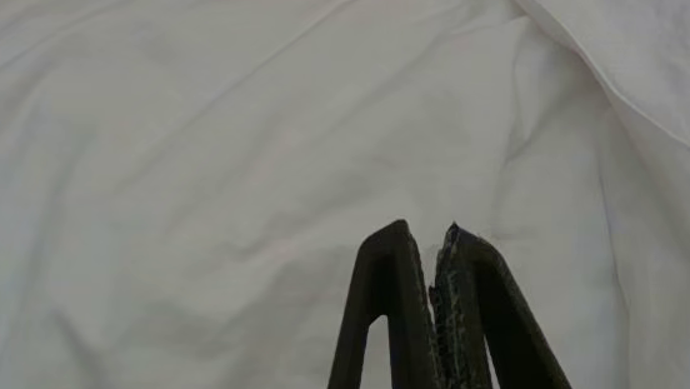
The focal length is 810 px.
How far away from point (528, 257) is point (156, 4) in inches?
8.79

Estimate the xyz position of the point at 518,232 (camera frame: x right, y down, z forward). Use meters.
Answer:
(0.071, 0.016, 0.327)

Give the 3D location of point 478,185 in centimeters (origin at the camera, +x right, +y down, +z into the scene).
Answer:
(5.3, -0.3, 32.2)

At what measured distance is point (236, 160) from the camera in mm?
335

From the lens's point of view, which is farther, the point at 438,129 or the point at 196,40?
the point at 196,40

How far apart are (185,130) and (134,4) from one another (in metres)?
0.10

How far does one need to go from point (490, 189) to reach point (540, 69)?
0.07 metres

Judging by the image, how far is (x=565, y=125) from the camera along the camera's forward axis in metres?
0.34

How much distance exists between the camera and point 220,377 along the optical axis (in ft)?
1.00

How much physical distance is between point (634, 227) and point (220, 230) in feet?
0.53

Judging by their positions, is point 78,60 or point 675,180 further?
point 78,60

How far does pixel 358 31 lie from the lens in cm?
39.8

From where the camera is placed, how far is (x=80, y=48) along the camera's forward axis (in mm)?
390

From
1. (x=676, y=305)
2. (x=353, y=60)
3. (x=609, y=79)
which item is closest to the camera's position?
(x=676, y=305)

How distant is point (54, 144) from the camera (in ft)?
1.17

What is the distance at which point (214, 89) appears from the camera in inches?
14.53

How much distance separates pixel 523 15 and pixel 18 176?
0.774ft

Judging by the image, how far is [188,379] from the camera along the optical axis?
302 mm

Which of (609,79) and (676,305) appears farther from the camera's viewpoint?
(609,79)

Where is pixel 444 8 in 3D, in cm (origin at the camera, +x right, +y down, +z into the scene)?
(4.9, -9.0, 40.8)

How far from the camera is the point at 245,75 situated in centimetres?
37.4

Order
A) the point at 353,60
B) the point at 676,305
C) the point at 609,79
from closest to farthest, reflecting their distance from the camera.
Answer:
the point at 676,305, the point at 609,79, the point at 353,60

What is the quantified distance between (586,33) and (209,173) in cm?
16.5
